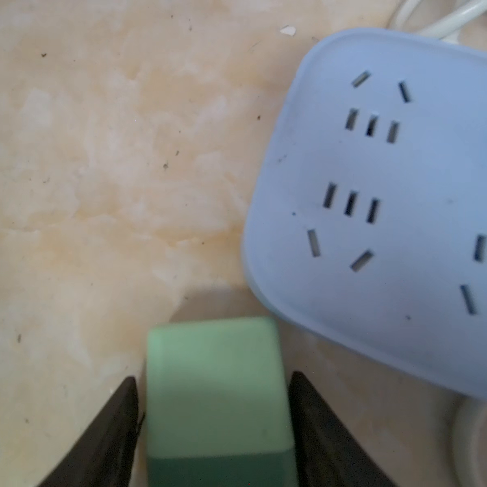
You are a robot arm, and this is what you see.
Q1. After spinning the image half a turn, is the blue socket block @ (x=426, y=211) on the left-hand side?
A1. Yes

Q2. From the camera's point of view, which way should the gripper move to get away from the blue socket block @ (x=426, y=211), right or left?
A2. Left

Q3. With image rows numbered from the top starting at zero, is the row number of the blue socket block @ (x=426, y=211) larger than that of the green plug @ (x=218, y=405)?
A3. No

